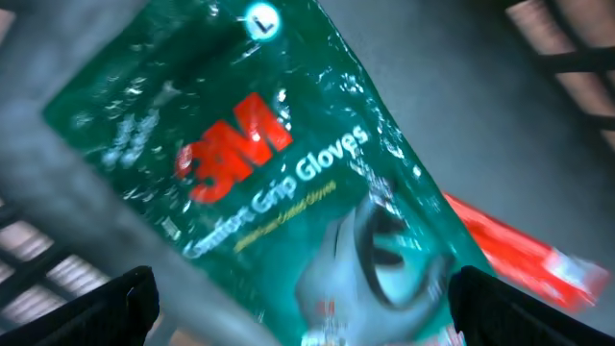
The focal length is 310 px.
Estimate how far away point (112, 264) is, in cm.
18.3
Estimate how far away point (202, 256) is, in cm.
18.2
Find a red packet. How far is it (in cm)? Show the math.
Location: (509, 245)
Edges: (506, 278), (527, 234)
Size in the image = √((527 − 506)² + (278 − 234)²) = 49 px
Physical size ≈ 2.8 cm
Distance from the camera = focal length × physical size ÷ size in the image = 310 × 2.8 ÷ 49 = 17.7 cm
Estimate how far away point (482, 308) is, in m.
0.083
